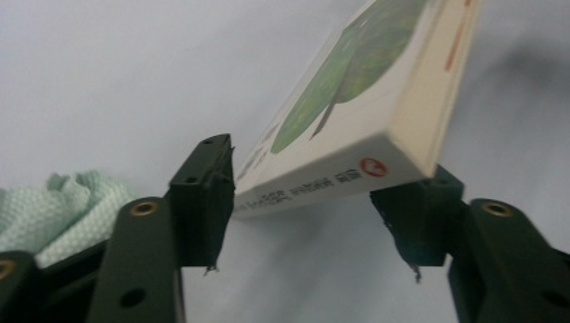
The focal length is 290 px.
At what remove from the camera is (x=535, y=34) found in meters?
0.277

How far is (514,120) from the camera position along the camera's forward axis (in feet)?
0.730

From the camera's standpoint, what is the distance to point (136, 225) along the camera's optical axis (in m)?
0.070

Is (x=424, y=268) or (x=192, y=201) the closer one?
(x=192, y=201)

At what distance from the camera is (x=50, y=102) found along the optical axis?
0.208 m

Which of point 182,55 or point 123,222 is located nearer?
point 123,222

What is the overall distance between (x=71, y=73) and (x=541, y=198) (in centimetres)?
34.7

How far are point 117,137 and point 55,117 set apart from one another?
0.050 m

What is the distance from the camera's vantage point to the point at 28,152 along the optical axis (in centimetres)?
18.8

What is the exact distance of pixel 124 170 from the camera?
0.606 ft

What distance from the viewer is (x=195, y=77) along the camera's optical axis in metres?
0.227

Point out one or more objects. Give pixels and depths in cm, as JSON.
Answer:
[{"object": "book", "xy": [363, 101], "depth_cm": 7.9}]

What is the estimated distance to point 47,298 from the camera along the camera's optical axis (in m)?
0.063

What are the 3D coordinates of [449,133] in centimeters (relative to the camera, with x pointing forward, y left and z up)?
(21.3, -12.1, 2.0)

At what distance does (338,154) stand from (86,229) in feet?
0.462

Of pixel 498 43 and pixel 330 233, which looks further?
pixel 498 43

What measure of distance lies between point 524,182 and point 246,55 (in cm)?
22.4

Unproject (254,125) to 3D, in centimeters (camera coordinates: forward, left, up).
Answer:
(20.7, 2.2, 2.5)
